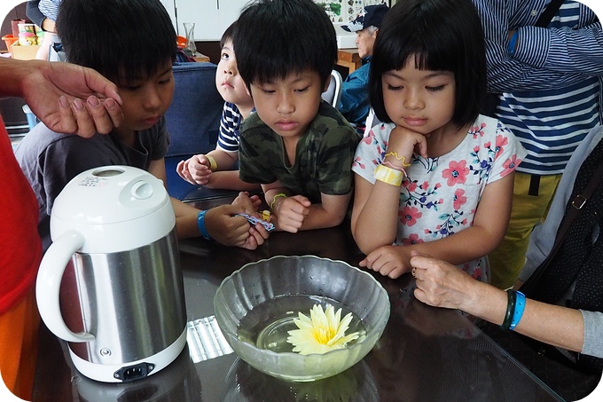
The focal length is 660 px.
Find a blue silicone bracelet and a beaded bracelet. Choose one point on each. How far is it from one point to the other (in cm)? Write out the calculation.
Blue silicone bracelet: pixel (518, 310), depth ≈ 97.0 cm
Beaded bracelet: pixel (509, 309), depth ≈ 96.7 cm
Offset in the image plane ≈ 1.4 cm
Depth offset = 97.0 - 96.7 = 0.3 cm
Total distance = sqrt(offset in the image plane^2 + depth offset^2) = sqrt(1.4^2 + 0.3^2) = 1.4 cm
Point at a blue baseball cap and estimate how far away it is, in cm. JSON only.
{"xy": [367, 18], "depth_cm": 265.7}
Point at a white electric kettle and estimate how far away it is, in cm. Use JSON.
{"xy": [113, 274], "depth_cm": 73.4}
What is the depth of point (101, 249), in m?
0.722
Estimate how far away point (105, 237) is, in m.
0.719
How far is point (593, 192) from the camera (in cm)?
107.7
